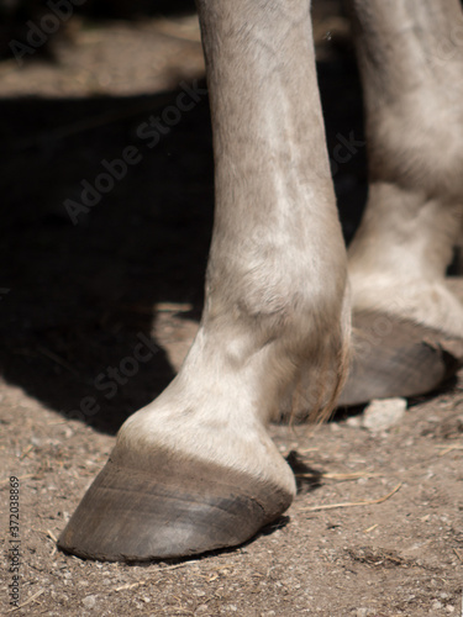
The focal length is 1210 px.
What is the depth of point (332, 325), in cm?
65.0
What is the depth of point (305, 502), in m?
0.678
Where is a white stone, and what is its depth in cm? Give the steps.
Location: (383, 414)
Opposite edges: (362, 423), (405, 402)
Size in the image = √((405 - 362)² + (423 - 402)²) = 48 px
True size ≈ 3.0 cm
Depth = focal length × true size / size in the image = 1210 × 3.0 / 48 = 75.6 cm
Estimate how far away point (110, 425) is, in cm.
75.4
